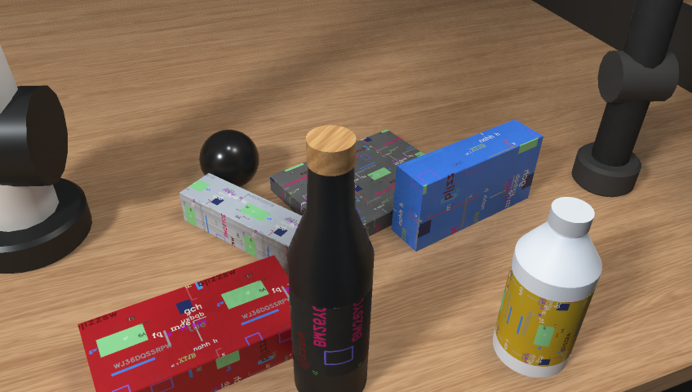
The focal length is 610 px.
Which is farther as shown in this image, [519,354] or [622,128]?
[622,128]

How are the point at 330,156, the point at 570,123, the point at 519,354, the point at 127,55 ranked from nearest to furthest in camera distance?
the point at 330,156, the point at 519,354, the point at 570,123, the point at 127,55

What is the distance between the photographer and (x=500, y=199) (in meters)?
0.667

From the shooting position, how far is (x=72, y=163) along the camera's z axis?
0.740 metres

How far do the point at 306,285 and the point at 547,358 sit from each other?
0.220 meters

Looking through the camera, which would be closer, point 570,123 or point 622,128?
point 622,128

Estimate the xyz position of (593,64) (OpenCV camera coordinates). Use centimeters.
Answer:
(39.7, -21.1, 98.2)

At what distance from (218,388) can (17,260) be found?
24.5 centimetres

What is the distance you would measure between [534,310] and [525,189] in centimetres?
24.6

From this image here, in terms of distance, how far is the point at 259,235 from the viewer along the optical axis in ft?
1.940

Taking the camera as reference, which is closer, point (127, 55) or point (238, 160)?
point (238, 160)

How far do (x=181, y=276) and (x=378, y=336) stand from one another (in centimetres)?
20.0

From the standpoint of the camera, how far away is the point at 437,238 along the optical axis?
636mm

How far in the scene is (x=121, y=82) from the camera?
0.906m

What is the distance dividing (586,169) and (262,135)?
39.8 cm

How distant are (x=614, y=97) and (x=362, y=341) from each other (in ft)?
1.268

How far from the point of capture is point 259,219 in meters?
0.604

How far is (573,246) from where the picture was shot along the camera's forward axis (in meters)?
0.440

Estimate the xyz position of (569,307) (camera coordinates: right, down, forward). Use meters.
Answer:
(0.166, 0.083, 0.456)

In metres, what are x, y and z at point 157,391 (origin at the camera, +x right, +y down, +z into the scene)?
(-0.141, 0.146, 0.458)

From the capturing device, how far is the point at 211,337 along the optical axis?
19.13 inches

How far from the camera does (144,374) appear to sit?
458 mm

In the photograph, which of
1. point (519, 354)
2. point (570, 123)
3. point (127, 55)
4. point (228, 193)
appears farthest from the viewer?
point (127, 55)
